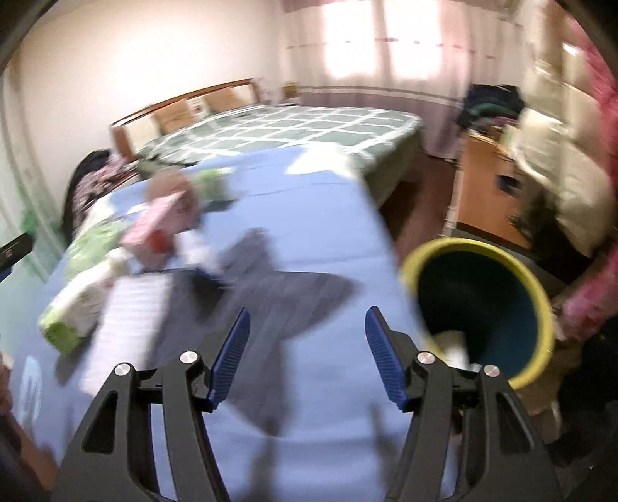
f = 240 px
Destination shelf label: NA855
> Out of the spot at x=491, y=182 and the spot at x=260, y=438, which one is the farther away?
the spot at x=491, y=182
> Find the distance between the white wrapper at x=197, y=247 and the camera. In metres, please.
~0.237 metres
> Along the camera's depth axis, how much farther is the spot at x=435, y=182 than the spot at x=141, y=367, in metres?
~1.953 metres
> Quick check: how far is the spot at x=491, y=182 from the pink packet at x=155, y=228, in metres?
~1.076 metres
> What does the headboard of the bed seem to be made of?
The headboard seems to be made of wood.
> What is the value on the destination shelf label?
The destination shelf label is NA855.
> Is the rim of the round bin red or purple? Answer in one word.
Yellow.
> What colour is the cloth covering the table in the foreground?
The cloth covering the table is light blue.
